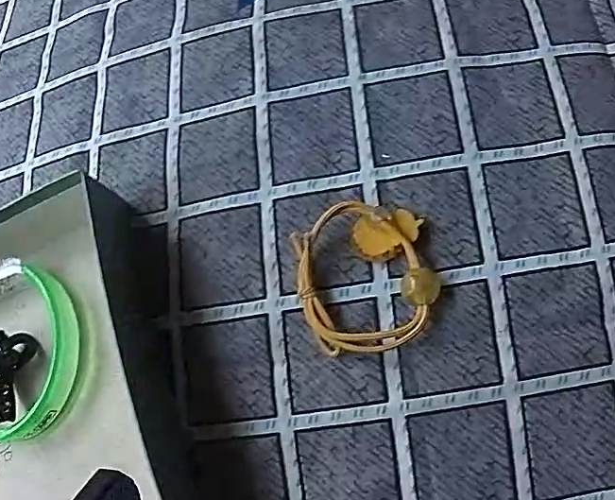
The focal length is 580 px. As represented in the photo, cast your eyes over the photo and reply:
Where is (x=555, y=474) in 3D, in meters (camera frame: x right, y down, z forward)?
(0.082, 0.075, 0.172)

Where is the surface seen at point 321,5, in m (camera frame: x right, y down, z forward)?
(0.004, -0.109, 0.244)

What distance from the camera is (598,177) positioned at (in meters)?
0.194

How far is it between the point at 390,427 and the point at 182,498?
75mm

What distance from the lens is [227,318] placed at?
21.3 centimetres

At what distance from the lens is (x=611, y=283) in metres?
0.183

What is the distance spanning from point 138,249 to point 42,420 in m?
0.078

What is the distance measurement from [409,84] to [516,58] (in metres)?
0.045

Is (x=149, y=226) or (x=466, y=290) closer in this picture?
(x=466, y=290)

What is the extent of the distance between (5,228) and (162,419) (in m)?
0.105

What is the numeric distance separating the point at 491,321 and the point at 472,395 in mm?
26

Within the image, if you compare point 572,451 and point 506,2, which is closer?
point 572,451

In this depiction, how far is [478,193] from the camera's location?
0.673 feet

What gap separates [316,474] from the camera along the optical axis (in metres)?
0.191

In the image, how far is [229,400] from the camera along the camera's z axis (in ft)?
0.670

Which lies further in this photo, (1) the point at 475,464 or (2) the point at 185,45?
(2) the point at 185,45

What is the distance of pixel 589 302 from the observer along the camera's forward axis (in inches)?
7.22

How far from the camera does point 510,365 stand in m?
0.184

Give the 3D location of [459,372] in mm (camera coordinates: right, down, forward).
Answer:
(51, 41, 188)

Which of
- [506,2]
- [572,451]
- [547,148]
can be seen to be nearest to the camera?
[572,451]

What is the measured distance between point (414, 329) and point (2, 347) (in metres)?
0.163

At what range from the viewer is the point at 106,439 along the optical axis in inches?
8.14

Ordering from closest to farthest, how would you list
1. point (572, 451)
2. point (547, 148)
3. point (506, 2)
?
point (572, 451) → point (547, 148) → point (506, 2)
